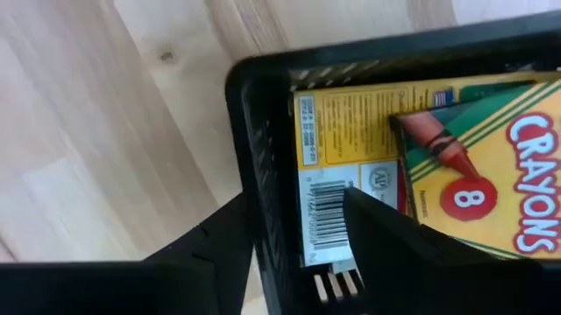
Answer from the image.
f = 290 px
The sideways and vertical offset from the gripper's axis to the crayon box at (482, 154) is 2.3in right and 0.9in up.
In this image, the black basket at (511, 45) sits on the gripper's right.
